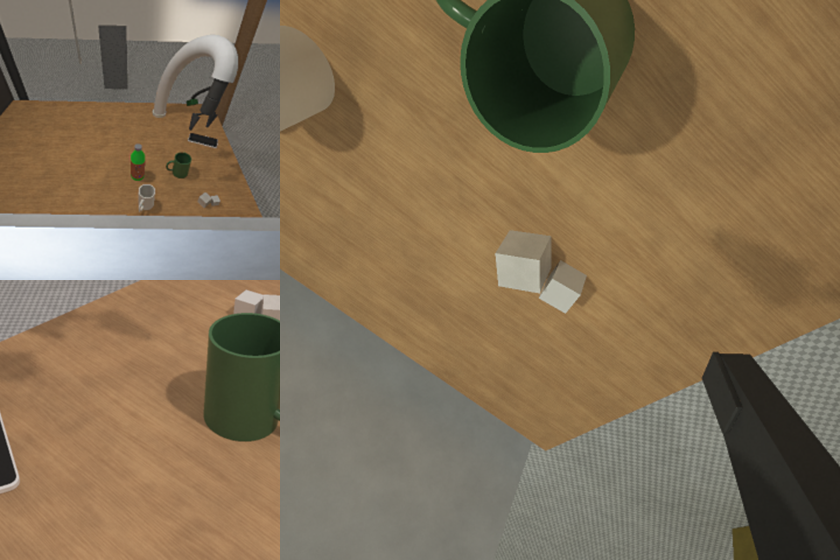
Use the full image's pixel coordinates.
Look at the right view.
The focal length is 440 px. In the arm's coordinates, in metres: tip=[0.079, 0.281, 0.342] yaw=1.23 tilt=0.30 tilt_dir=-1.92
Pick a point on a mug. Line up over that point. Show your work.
Mug: at (542, 66)
Where the gripper would land: (628, 67)
Offset right in the picture ≈ -0.060 m
Offset up in the picture ≈ -0.004 m
Picture right, in the arm's axes = (cos(yaw), sin(yaw)) = (cos(1.23), sin(1.23)) = (0.334, 0.942)
Picture up, in the arm's axes = (-sin(yaw), cos(yaw)) = (-0.942, 0.334)
Move = offset right × picture right + offset up × picture up = -0.060 × (0.334, 0.942) + (-0.004) × (-0.942, 0.334) = (-0.016, -0.058) m
Goal = tip + move = (0.079, 0.281) + (-0.016, -0.058) = (0.063, 0.223) m
Length of the move = √((-0.016)² + (-0.058)²) = 0.060 m
Already lined up (within 0.02 m)? 0.060 ≥ 0.02, so no
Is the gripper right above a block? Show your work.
Block: at (524, 260)
Where the gripper would land: (628, 67)
Offset right in the picture ≈ -0.062 m
Offset up in the picture ≈ -0.152 m
Picture right, in the arm's axes = (cos(yaw), sin(yaw)) = (cos(1.23), sin(1.23)) = (0.334, 0.942)
Picture up, in the arm's axes = (-sin(yaw), cos(yaw)) = (-0.942, 0.334)
Move = offset right × picture right + offset up × picture up = -0.062 × (0.334, 0.942) + (-0.152) × (-0.942, 0.334) = (0.122, -0.109) m
Goal = tip + move = (0.079, 0.281) + (0.122, -0.109) = (0.201, 0.172) m
Length of the move = √(0.122² + (-0.109)²) = 0.164 m
Lined up (within 0.02 m)? 0.164 ≥ 0.02, so no
